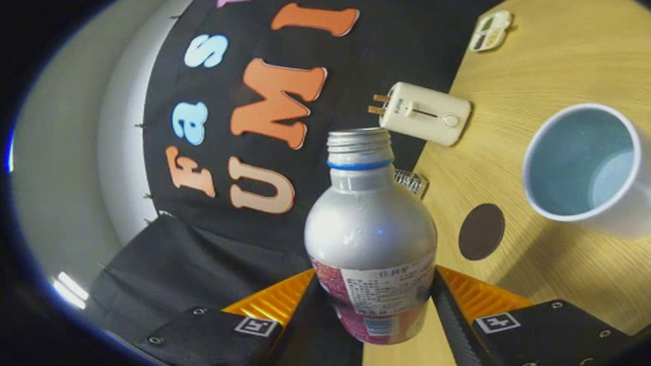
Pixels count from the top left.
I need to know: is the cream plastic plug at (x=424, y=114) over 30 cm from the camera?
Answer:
yes
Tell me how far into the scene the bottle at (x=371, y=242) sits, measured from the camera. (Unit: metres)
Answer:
roughly 0.09 m
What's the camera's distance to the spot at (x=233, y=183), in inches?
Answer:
roughly 44 in
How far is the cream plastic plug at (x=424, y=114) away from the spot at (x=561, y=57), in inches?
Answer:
roughly 12 in
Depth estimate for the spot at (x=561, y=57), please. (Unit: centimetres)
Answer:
roughly 14 cm
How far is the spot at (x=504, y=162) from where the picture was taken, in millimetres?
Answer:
roughly 273 mm
